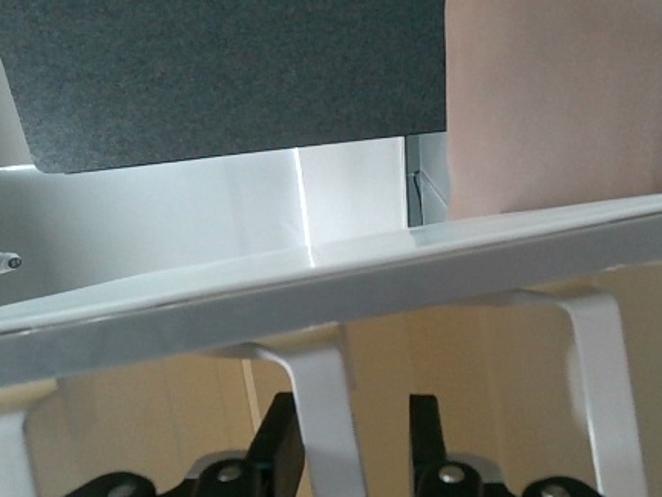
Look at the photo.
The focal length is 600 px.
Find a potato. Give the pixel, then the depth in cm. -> This image doesn't seem to have a potato in it.
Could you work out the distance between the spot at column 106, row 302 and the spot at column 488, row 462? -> 16.0 cm.
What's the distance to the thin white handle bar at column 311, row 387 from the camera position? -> 13.3 cm.
